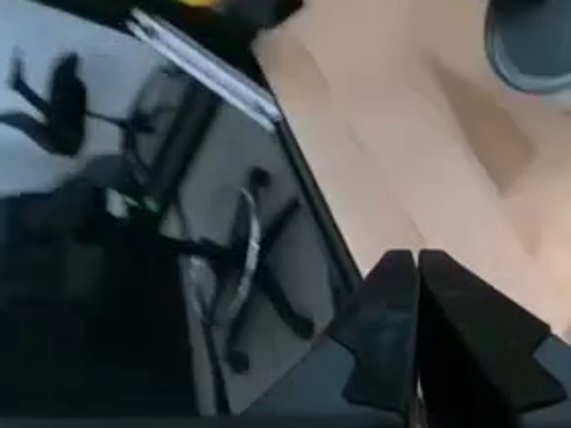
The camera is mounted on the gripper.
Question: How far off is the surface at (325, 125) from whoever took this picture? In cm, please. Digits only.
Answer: 47

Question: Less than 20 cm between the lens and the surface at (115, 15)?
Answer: no

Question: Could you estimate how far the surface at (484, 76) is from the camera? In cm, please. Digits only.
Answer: 33

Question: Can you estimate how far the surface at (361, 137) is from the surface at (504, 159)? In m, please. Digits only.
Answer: 0.13

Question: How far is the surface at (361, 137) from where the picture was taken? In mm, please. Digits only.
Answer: 420

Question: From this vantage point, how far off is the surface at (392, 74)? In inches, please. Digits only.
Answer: 16

